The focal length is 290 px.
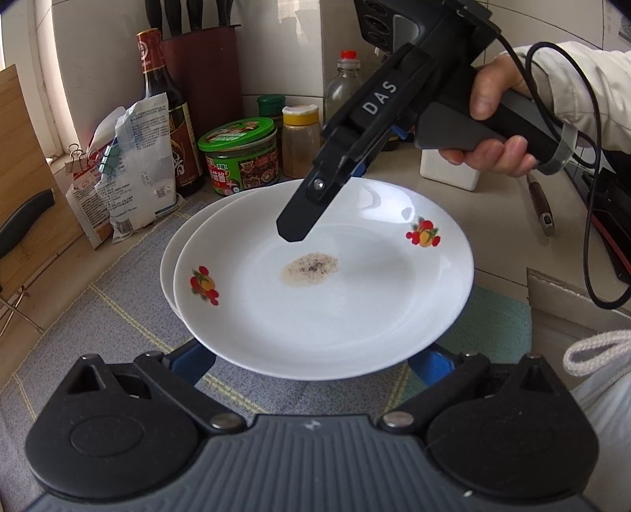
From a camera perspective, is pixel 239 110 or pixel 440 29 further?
pixel 239 110

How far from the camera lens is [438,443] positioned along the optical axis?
4.9 cm

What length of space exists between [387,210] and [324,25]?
0.300m

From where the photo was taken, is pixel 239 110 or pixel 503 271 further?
pixel 239 110

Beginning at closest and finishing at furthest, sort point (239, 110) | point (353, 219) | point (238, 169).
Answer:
point (353, 219)
point (238, 169)
point (239, 110)

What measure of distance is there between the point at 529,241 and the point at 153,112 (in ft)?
1.583

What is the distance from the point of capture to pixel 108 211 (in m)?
0.291

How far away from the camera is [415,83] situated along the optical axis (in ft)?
0.356

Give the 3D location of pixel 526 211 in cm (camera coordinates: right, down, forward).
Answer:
(31.2, -7.7, 34.0)

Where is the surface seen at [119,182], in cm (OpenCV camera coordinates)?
(-23.2, -9.9, 28.8)

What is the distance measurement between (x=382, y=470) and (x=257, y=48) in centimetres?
48.8

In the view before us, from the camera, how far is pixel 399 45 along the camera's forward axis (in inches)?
6.20

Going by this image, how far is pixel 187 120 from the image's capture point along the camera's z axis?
1.074 ft

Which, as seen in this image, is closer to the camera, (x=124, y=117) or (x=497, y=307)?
(x=497, y=307)

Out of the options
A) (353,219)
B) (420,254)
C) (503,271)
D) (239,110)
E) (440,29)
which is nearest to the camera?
(440,29)

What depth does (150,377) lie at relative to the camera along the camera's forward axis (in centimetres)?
7.4

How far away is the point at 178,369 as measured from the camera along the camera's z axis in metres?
0.098

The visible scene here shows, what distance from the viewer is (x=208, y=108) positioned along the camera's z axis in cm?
36.1

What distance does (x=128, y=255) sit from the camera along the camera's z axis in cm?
29.6

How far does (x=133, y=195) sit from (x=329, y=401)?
12.26 inches

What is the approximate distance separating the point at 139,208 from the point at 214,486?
0.353 m

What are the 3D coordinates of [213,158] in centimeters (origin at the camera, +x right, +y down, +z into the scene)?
(-12.2, -13.1, 33.3)

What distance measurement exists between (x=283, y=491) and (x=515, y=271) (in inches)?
12.29
